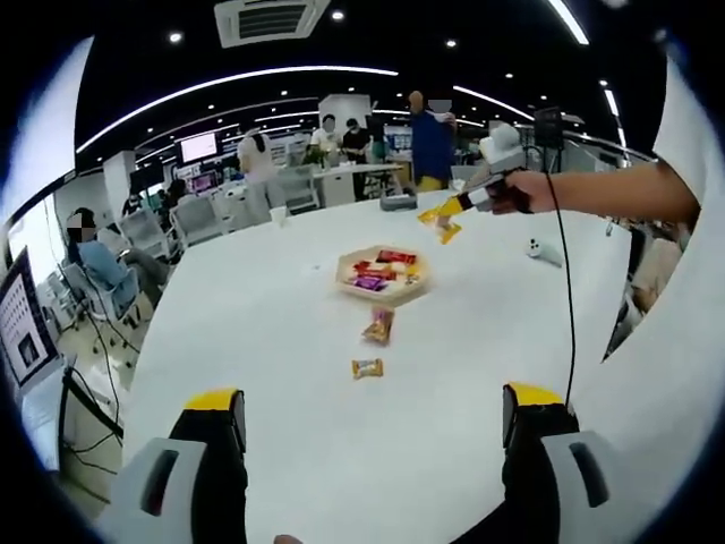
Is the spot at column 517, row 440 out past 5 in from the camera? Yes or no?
No
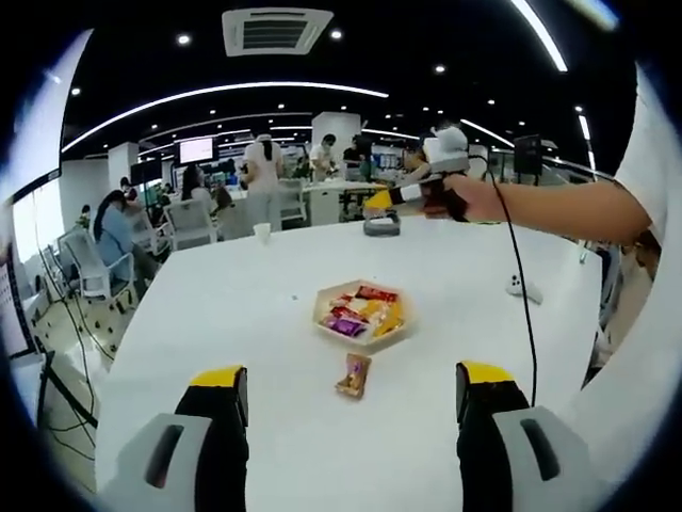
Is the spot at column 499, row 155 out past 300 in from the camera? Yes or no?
No
